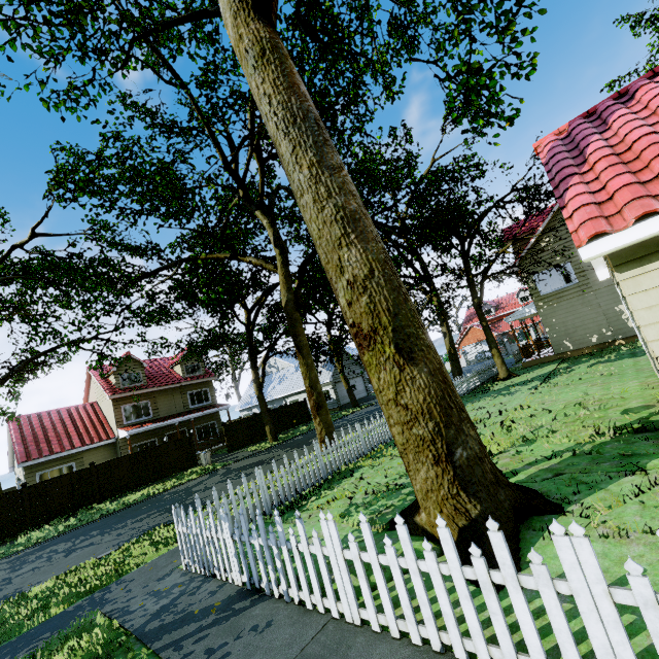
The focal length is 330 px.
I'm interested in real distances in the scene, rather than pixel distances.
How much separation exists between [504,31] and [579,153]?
6.23 meters

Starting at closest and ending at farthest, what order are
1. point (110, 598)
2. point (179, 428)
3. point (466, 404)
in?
point (110, 598) < point (466, 404) < point (179, 428)

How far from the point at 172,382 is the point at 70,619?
2324 cm

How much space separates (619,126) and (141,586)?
40.9ft

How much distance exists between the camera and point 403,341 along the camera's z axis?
4531mm

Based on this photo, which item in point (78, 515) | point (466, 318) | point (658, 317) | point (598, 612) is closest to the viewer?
point (598, 612)

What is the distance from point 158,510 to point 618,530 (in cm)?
1398

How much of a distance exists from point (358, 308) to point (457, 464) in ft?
7.96

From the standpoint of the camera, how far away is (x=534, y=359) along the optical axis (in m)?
21.2

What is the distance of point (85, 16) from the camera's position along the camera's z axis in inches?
410

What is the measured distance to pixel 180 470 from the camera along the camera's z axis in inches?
848

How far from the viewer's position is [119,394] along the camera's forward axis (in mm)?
24344

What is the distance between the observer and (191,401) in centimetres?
2841

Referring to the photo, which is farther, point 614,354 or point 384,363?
point 614,354

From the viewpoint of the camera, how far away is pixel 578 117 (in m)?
7.61

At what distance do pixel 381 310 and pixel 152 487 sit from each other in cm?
1872

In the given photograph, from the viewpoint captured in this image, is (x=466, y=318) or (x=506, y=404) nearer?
(x=506, y=404)

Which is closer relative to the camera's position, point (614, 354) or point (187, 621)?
point (187, 621)

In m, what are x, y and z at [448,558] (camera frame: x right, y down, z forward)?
(0.99, 1.91, 2.74)

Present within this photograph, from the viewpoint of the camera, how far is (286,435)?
24531 millimetres

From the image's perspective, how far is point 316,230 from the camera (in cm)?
513

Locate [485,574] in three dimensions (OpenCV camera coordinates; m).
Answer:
(1.21, 1.89, 2.55)

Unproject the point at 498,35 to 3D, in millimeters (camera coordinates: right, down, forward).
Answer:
(5108, -8866, 9938)
